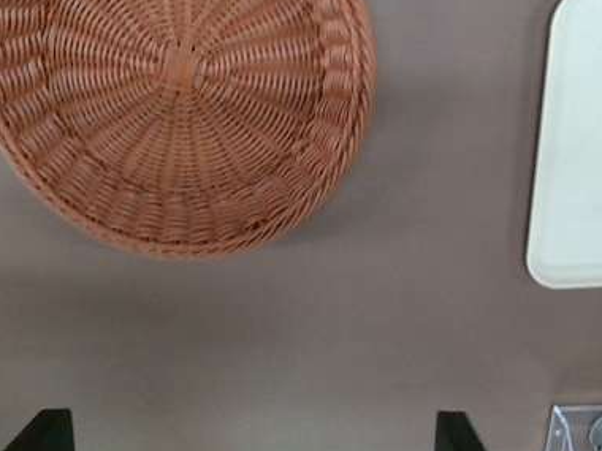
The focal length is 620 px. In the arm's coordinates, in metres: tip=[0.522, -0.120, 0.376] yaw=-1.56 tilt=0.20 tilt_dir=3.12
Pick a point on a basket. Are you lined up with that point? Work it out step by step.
Basket: at (171, 49)
Where the gripper would land: (289, 129)
Error right in the picture ≈ -0.089 m
Error up in the picture ≈ 0.064 m
Picture right, in the arm's axes = (cos(yaw), sin(yaw)) = (cos(-1.56), sin(-1.56)) = (0.011, -1.000)
Picture up, in the arm's axes = (-sin(yaw), cos(yaw)) = (1.000, 0.011)
Move = error right × picture right + error up × picture up = -0.089 × (0.011, -1.000) + 0.064 × (1.000, 0.011) = (0.063, 0.090) m
Goal = tip + move = (0.522, -0.120) + (0.063, 0.090) = (0.585, -0.030) m
Length of the move = √(0.063² + 0.090²) = 0.110 m
Lined up (within 0.02 m)? 0.110 ≥ 0.02, so no
